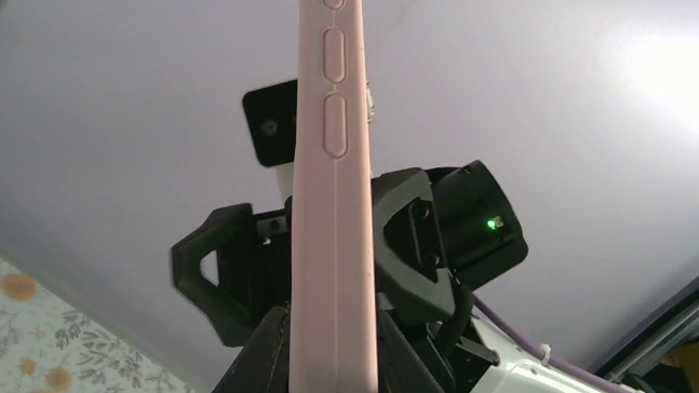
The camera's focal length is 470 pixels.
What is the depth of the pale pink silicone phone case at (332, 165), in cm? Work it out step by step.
Actual size ~ 1.2 cm
Endpoints: (294, 165), (368, 165)
Apparent size = 368 - 294 = 74 px
Distance = focal length * actual size / apparent size = 470 * 1.2 / 74 = 7.6 cm
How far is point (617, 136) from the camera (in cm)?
62.1
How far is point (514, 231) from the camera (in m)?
0.282
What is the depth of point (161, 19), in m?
0.605
